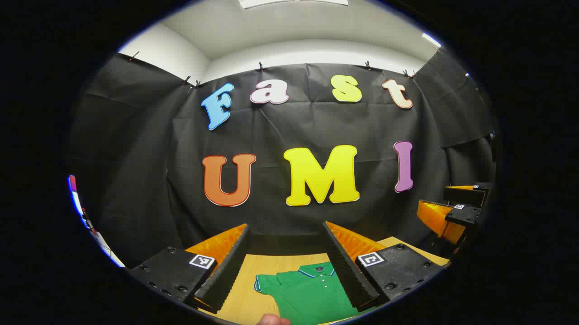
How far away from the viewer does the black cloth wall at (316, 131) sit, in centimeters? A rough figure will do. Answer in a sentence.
The black cloth wall at (316, 131) has a depth from the camera of 67 centimeters.
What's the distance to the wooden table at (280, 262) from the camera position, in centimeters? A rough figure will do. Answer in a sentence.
The camera sees the wooden table at (280, 262) at a depth of 54 centimeters.
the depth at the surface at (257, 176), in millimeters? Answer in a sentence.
Along the camera's viewing axis, the surface at (257, 176) is 659 millimeters out.
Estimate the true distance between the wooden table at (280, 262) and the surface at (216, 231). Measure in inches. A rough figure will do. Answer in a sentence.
As the crow flies, the wooden table at (280, 262) to the surface at (216, 231) is 15 inches.
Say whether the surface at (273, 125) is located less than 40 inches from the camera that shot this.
Yes
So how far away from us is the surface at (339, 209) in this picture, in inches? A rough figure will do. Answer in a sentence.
The surface at (339, 209) lies at roughly 24 inches from the camera.
